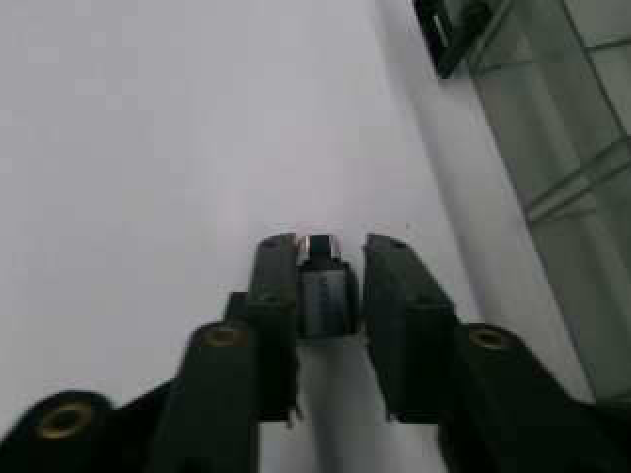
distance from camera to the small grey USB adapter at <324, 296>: 9 cm
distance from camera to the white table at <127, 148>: 12 cm
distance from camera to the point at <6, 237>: 12 cm
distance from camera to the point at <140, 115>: 13 cm
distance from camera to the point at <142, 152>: 12 cm
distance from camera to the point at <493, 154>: 13 cm
